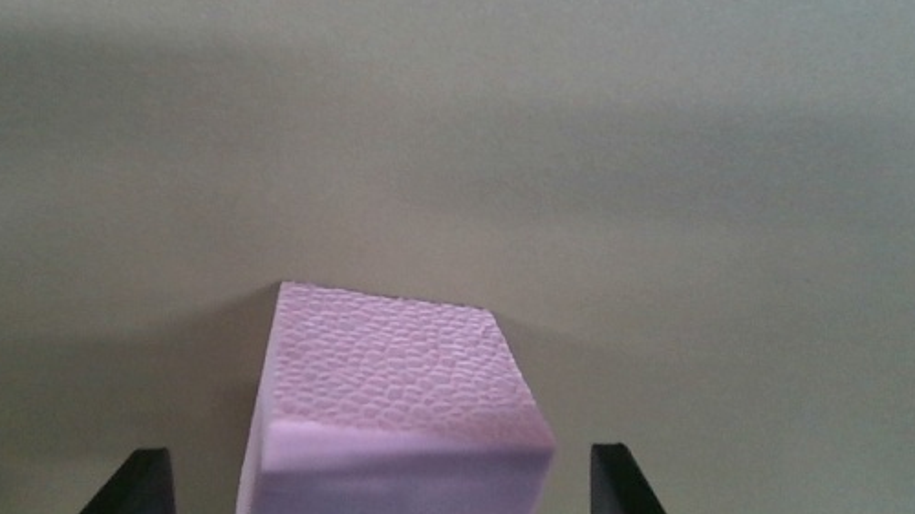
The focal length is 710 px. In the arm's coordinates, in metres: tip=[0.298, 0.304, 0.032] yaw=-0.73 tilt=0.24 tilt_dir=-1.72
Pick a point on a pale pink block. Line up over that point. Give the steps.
Pale pink block: at (390, 469)
Spot straight below the gripper: (384, 454)
Error right in the image ≈ 0.000 m
Error up in the image ≈ 0.018 m (measured parallel to the ground, though from here the point appears below the landing spot)
Image right, in the arm's axes = (cos(yaw), sin(yaw)) = (cos(-0.73), sin(-0.73)) = (0.745, -0.667)
Image up, in the arm's axes = (-sin(yaw), cos(yaw)) = (0.667, 0.745)
Move = error right · image right + error up · image up = 0.000 · (0.745, -0.667) + 0.018 · (0.667, 0.745) = (0.012, 0.013) m
New position = tip + move = (0.298, 0.304) + (0.012, 0.013) = (0.310, 0.317) m
Distance to move = √(0.012² + 0.013²) = 0.018 m
Lined up before the move (within 0.02 m)? 0.018 < 0.02, so yes
